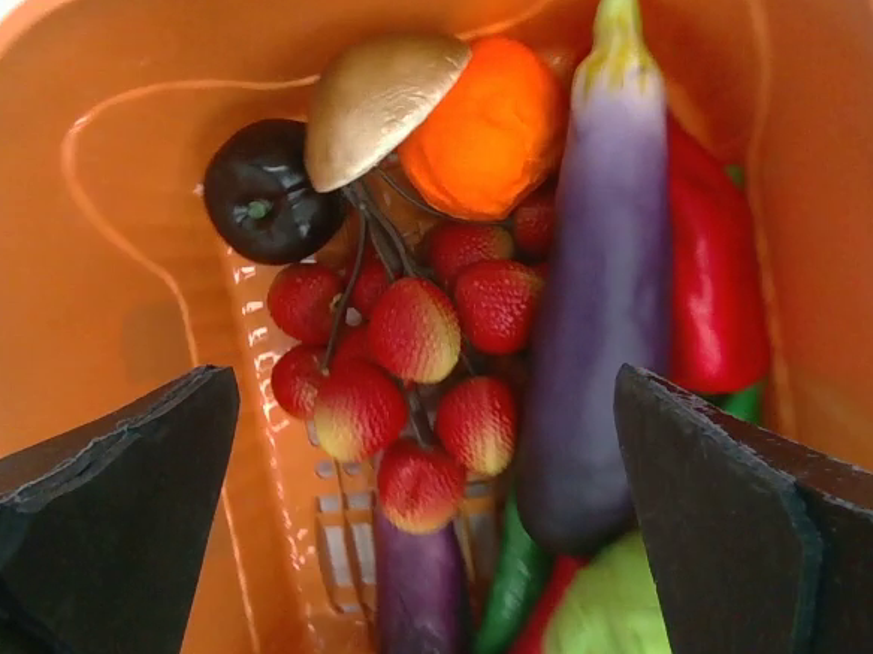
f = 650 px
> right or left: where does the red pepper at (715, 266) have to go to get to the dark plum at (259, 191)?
left
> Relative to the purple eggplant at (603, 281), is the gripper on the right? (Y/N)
N
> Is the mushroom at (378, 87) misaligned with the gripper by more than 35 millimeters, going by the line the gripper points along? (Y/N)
N
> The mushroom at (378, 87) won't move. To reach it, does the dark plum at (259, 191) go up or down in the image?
up
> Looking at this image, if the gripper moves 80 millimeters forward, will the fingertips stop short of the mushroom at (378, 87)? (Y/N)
Y
